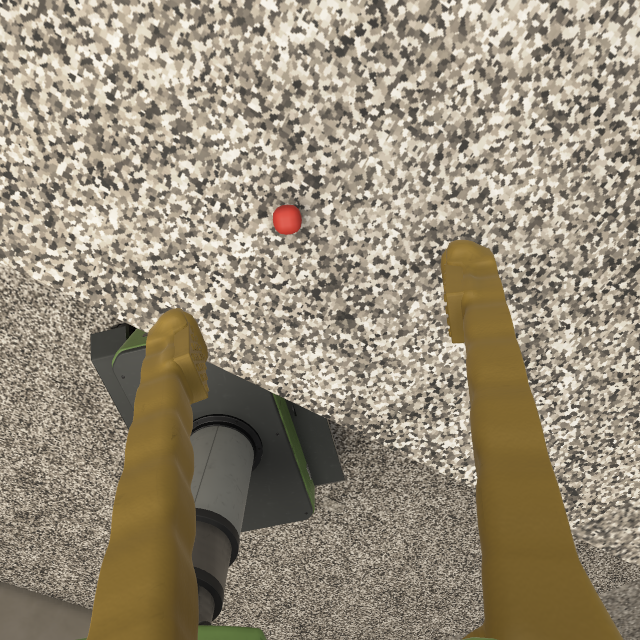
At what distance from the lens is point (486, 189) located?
335 millimetres

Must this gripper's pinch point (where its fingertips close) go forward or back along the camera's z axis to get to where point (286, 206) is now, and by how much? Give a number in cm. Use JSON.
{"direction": "forward", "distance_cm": 15.0}

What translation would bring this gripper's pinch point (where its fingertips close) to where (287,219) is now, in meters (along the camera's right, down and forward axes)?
(-0.024, -0.068, 0.147)

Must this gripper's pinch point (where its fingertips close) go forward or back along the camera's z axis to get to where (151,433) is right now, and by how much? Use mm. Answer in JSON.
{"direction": "back", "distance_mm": 69}

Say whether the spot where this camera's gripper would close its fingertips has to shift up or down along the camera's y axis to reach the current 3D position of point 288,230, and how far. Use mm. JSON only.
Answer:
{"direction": "up", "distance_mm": 60}

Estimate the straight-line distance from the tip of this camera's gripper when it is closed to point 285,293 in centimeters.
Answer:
19.8

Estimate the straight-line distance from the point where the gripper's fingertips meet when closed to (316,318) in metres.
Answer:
0.206

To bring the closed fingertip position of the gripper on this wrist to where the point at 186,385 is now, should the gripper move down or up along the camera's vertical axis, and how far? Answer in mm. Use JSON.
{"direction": "down", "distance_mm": 28}

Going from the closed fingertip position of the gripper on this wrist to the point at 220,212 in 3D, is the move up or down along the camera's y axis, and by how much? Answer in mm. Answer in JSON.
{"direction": "up", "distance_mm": 78}

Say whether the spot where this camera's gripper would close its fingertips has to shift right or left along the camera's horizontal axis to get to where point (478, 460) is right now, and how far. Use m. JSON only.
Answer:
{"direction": "right", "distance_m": 0.029}

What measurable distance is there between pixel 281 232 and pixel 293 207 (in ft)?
0.068

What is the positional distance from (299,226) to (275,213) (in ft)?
0.067

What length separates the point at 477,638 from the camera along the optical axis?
0.159ft

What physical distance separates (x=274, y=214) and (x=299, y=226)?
2.1 centimetres

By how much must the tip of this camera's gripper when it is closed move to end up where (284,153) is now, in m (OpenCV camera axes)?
(-0.026, -0.117, 0.148)

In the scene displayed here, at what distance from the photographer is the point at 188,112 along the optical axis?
309mm

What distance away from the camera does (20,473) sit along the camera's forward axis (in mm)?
1360

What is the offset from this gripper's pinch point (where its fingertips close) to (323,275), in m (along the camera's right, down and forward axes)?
(0.003, -0.031, 0.189)

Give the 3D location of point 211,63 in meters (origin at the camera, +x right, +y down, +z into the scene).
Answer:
(-0.074, -0.176, 0.296)

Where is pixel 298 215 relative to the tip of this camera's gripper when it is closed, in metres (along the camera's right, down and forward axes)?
(-0.016, -0.071, 0.150)
